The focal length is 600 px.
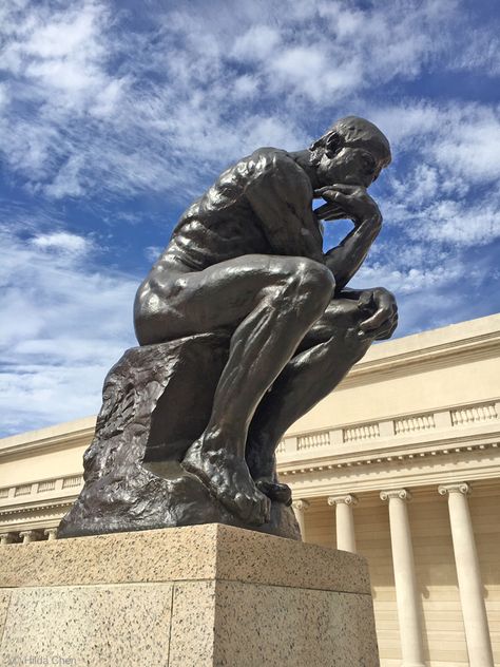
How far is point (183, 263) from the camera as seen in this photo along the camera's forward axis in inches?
147

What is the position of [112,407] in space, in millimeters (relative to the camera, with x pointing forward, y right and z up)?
(3592, -821, -444)

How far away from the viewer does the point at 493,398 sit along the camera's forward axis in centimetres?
2189

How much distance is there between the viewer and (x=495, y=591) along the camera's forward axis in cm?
2277

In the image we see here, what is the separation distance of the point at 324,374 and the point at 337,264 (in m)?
0.71

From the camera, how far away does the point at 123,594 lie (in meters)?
2.59

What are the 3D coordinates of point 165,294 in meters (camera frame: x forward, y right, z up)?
(3.57, -0.50, 0.23)

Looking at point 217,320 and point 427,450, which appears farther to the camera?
point 427,450

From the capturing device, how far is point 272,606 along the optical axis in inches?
103

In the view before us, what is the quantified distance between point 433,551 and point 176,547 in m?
24.6

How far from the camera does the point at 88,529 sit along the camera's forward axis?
3084mm

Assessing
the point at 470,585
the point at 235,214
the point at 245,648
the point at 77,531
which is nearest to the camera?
the point at 245,648

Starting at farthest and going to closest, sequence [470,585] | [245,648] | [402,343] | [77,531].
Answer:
[402,343]
[470,585]
[77,531]
[245,648]

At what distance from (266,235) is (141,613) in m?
2.21

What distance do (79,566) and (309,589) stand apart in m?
1.09

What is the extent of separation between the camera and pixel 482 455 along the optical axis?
21531mm

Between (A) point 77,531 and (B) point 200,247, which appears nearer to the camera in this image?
(A) point 77,531

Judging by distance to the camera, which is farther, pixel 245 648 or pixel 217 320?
pixel 217 320

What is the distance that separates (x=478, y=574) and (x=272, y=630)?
71.8 feet

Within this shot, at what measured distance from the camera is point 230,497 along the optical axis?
2900 mm

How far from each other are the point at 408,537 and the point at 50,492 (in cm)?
2045

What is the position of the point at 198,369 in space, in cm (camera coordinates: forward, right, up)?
(343, -29, -21)

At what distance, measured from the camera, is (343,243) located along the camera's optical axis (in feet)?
13.0
